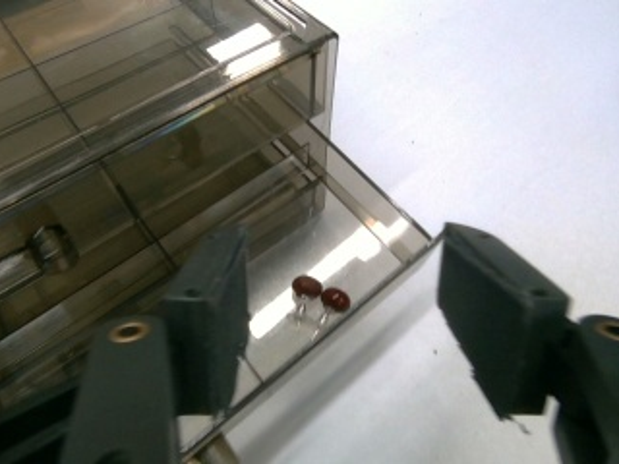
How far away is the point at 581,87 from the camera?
276 millimetres

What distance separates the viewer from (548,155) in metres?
0.25

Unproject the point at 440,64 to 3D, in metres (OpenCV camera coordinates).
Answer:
(0.088, -0.113, 0.284)

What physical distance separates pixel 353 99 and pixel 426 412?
0.18 m

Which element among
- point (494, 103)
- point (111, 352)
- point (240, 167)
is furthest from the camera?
point (494, 103)

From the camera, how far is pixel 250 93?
128 mm

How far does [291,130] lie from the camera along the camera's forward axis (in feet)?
0.50

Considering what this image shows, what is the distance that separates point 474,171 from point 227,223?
0.15m

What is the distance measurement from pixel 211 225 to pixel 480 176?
0.15 m

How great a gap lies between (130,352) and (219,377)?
18mm

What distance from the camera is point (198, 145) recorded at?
12.9cm

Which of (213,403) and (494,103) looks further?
(494,103)

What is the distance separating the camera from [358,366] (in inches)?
7.19

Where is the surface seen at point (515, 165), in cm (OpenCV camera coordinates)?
(11.7, -3.8, 24.1)

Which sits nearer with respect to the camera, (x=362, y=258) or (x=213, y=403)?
(x=213, y=403)

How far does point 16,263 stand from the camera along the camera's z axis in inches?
4.22

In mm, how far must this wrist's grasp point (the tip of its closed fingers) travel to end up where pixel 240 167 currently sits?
61

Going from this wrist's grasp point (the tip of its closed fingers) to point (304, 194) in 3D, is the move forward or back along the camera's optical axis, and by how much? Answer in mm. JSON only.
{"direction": "forward", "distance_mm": 80}

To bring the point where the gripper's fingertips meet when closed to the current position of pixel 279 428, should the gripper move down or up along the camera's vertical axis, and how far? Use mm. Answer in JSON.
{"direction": "down", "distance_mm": 72}

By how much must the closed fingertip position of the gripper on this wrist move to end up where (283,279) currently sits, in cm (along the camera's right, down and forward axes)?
(-2.0, 1.5, 8.9)

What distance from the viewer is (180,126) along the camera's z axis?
4.69 inches

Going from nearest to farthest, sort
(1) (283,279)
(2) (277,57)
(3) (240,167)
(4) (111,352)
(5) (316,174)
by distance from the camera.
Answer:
(4) (111,352) < (2) (277,57) < (3) (240,167) < (5) (316,174) < (1) (283,279)

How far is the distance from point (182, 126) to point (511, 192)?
0.18 m

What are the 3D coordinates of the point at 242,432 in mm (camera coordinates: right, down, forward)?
(-27, 81, 168)

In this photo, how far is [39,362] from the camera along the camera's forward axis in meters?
0.15

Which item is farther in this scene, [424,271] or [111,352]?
[424,271]

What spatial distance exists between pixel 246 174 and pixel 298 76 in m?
0.04
